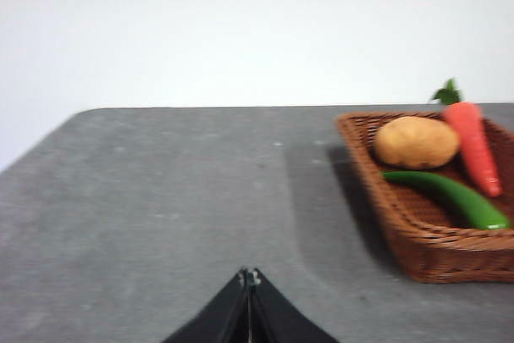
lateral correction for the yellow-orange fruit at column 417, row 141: Right 19.2 centimetres.
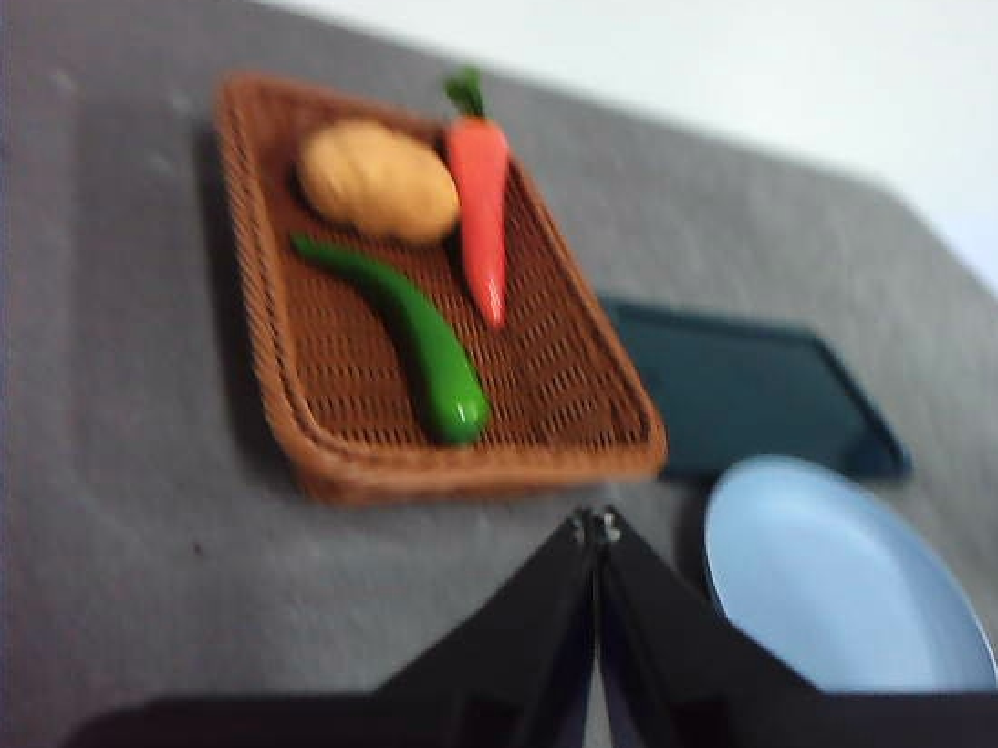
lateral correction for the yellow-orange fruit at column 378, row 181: Left 12.2 centimetres.
